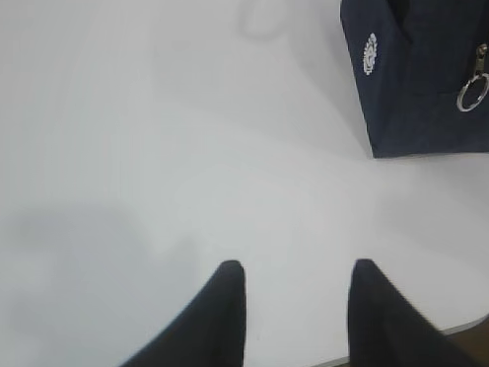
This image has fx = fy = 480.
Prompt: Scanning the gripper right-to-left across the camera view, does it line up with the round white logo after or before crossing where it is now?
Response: Before

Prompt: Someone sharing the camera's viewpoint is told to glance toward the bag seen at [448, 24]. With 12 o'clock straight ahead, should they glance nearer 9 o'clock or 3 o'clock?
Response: 3 o'clock

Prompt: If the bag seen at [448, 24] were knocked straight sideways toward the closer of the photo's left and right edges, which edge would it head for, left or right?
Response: Right

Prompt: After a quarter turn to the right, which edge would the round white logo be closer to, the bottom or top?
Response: Bottom

